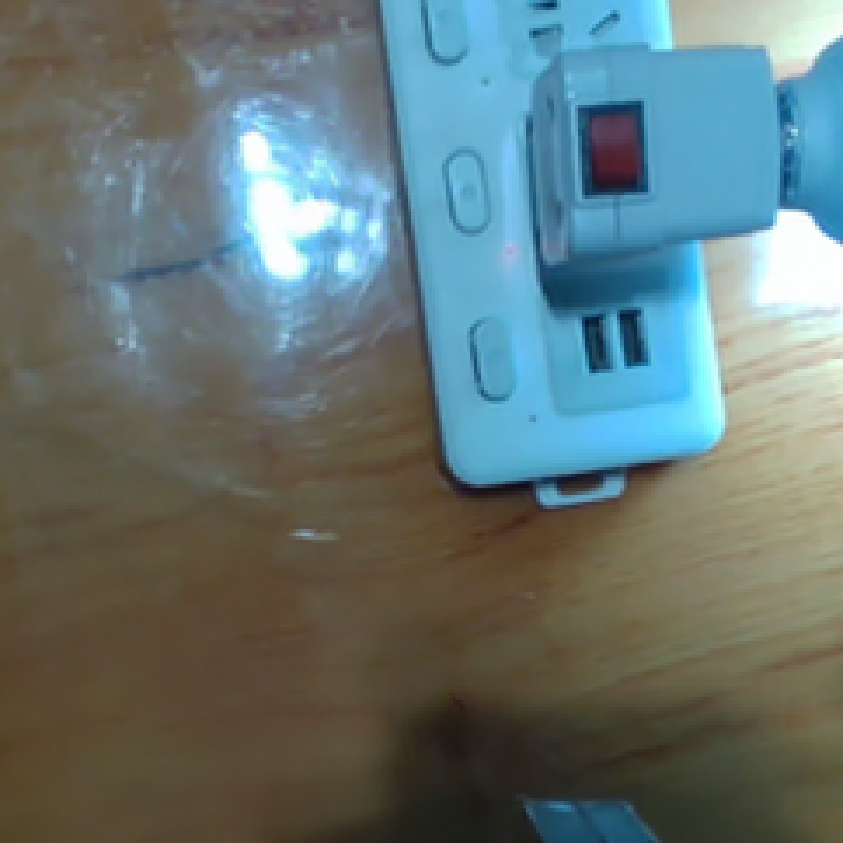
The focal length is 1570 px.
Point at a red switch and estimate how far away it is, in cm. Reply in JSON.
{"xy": [607, 123], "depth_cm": 32.4}
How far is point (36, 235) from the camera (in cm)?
42.3
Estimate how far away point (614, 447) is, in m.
0.39
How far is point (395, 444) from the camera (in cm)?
42.4
